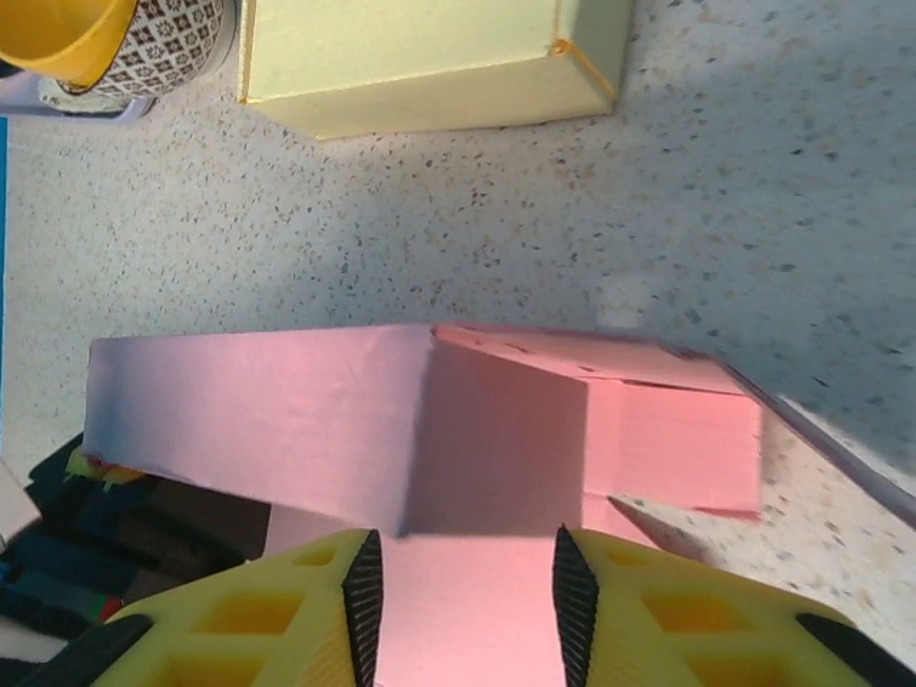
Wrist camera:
**Give me the range from the camera to the paper box located at (332, 67).**
around 20.1 cm

**The paper box located at (332, 67) — how much sideways and how much up or down to line up?**
4.8 cm to the left, 7.4 cm up

